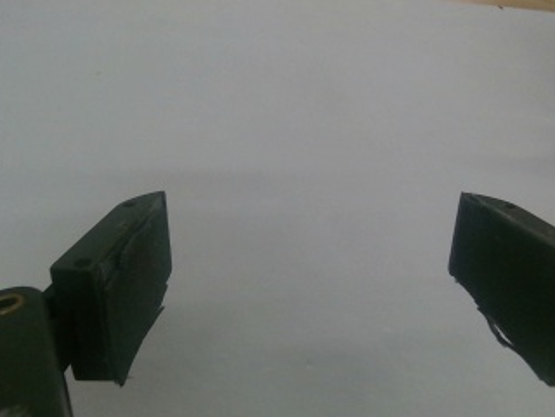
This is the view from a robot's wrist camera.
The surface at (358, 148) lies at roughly 19 centimeters from the camera.
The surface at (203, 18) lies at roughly 24 centimeters from the camera.
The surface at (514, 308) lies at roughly 8 centimeters from the camera.
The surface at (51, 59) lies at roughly 19 centimeters from the camera.
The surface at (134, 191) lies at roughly 15 centimeters from the camera.
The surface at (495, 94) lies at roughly 25 centimeters from the camera.
